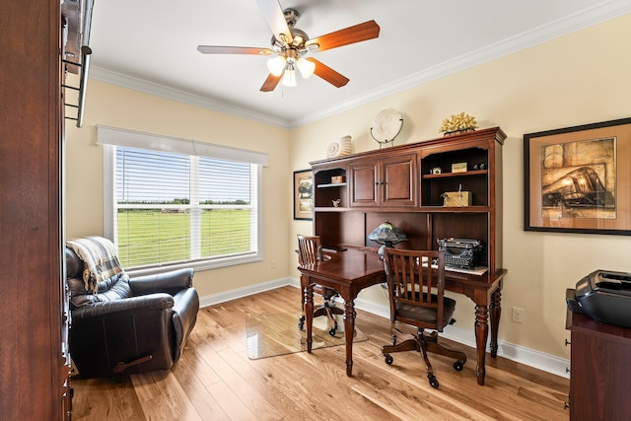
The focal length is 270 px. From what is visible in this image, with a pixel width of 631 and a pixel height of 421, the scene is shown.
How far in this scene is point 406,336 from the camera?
2.76 meters

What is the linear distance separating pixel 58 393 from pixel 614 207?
3101mm

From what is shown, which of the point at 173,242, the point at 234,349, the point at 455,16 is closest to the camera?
the point at 455,16

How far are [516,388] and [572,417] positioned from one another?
32.1 inches

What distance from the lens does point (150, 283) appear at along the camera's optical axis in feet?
8.60

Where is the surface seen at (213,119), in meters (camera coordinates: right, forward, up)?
(-1.37, 3.67, 1.22)

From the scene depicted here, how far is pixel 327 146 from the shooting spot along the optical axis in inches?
156

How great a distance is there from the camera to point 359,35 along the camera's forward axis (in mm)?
1749

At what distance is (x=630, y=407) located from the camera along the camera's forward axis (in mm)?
1150

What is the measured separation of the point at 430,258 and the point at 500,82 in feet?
5.75

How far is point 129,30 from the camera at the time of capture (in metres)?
2.20

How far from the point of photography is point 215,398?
190 centimetres

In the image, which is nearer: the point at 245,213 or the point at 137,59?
the point at 137,59

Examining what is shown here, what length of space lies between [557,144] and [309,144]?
2959 millimetres

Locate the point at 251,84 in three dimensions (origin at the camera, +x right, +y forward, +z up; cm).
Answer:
(-74, 316, 147)

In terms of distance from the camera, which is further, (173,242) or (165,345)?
(173,242)

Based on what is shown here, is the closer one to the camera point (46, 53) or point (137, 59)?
point (46, 53)

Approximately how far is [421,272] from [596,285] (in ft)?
2.99

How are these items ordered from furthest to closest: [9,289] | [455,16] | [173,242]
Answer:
[173,242], [455,16], [9,289]

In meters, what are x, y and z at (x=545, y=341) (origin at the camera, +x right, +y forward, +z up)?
(1.88, 2.22, -1.07)

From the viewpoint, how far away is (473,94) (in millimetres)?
2592

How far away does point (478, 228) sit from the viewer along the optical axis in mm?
2535

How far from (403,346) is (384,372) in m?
0.27
